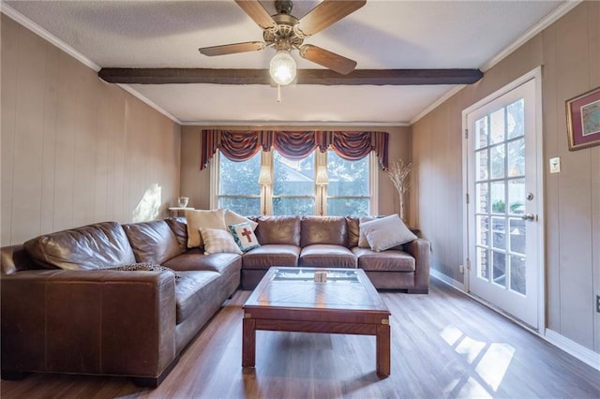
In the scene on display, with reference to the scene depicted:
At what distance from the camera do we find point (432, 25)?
2.08 metres

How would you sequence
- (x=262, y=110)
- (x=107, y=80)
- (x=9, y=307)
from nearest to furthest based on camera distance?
(x=9, y=307)
(x=107, y=80)
(x=262, y=110)

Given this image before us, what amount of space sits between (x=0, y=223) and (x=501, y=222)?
3.98 meters

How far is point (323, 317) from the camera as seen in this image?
1626mm

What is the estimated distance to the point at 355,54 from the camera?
8.22 ft

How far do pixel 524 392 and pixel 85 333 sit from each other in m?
2.40

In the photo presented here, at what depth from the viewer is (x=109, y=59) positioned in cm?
262

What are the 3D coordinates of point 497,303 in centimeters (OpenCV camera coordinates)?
(185, 98, 258)

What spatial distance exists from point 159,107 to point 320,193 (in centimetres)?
271

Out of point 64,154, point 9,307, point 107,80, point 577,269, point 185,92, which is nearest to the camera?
point 9,307

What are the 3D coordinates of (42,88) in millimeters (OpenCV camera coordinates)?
(-2040, -881, 2180)

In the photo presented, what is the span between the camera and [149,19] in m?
2.04

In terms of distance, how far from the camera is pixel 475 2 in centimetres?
185

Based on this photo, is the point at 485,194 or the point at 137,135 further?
the point at 137,135

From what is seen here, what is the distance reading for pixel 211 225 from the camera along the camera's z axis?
338 centimetres

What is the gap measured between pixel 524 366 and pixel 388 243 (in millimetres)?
1666

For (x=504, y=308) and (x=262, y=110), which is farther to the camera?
(x=262, y=110)

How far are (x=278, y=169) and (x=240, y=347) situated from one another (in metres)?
3.14

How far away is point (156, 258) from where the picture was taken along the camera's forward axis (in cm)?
260

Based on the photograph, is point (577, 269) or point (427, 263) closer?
point (577, 269)

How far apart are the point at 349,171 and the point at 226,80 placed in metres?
2.56

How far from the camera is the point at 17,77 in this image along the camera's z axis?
1980 millimetres

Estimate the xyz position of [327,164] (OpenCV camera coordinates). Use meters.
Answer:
(0.47, -0.60, 4.66)
